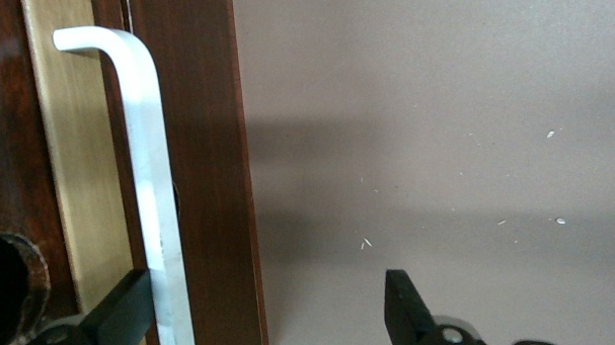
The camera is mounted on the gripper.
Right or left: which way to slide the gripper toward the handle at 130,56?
Left

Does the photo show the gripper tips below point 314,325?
No

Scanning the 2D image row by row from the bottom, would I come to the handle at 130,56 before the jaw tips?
No

